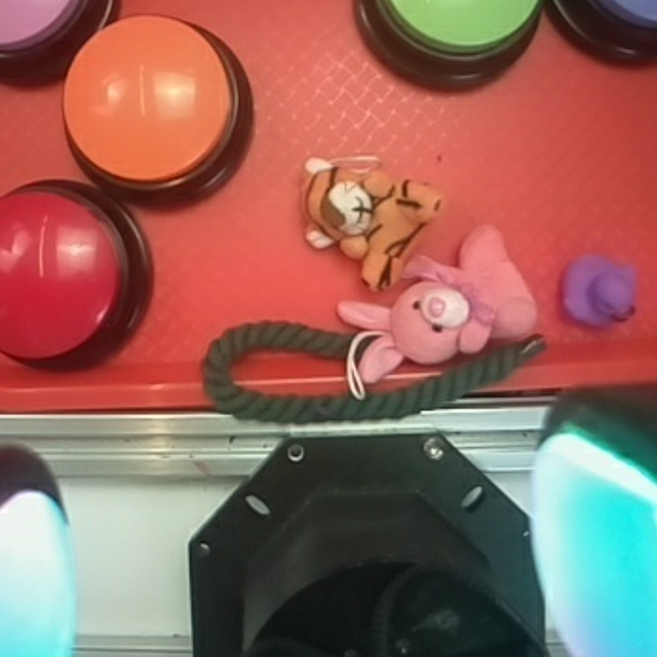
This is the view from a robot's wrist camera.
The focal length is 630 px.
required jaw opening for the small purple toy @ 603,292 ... 3.1 cm
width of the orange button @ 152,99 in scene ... 8.0 cm
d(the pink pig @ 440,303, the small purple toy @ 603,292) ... 7.7 cm
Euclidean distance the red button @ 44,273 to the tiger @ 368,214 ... 13.6 cm
